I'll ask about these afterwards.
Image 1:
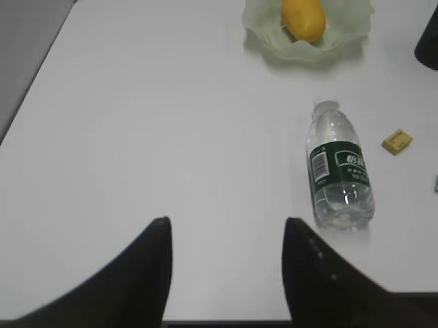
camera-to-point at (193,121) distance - 18.8in
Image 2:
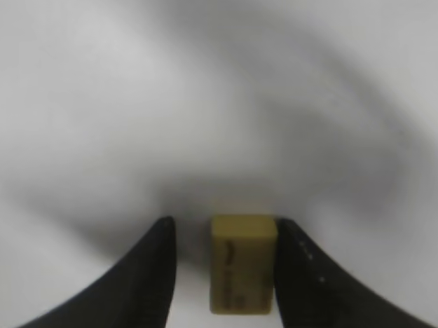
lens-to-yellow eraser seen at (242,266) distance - 4.3in
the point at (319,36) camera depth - 3.7in
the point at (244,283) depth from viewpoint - 4.4in
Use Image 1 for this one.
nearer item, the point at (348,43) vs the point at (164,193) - The point at (164,193)
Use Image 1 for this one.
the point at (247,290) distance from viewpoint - 13.3in
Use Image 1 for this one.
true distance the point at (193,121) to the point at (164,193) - 4.8in
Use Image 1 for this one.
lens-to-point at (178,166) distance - 17.0in
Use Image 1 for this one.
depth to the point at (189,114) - 19.1in
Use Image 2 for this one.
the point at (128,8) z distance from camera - 3.5in
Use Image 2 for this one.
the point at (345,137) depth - 4.1in
